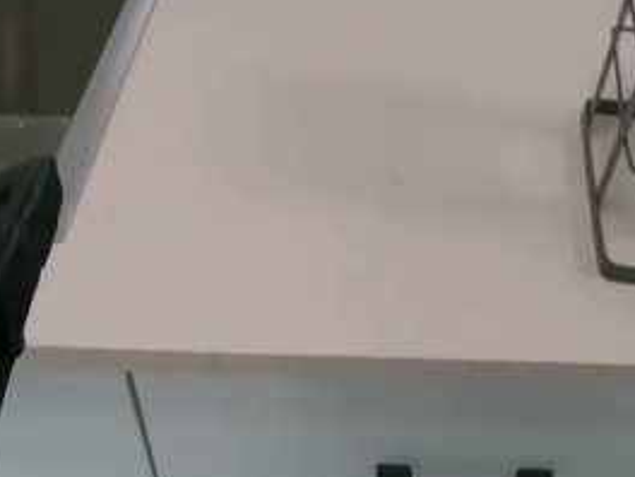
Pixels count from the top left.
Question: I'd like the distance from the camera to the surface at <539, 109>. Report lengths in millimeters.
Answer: 495 mm.

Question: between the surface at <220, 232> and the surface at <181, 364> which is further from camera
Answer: The surface at <220, 232>.

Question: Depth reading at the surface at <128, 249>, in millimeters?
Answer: 398 mm.

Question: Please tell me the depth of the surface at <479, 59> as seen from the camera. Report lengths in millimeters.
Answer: 539 mm.

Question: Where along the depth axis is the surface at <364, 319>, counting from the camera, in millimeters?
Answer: 366 mm.

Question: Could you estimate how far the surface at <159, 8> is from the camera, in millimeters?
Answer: 586 mm.

